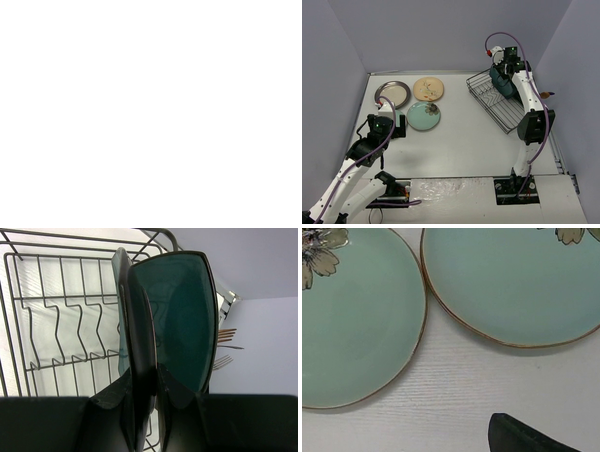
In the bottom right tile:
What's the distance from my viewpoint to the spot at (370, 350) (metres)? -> 0.355
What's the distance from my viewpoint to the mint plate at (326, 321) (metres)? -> 0.362
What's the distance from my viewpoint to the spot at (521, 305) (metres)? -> 0.377
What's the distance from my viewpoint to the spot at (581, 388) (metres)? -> 0.360
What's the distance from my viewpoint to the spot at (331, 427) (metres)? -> 0.341
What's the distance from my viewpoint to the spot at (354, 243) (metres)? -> 0.379
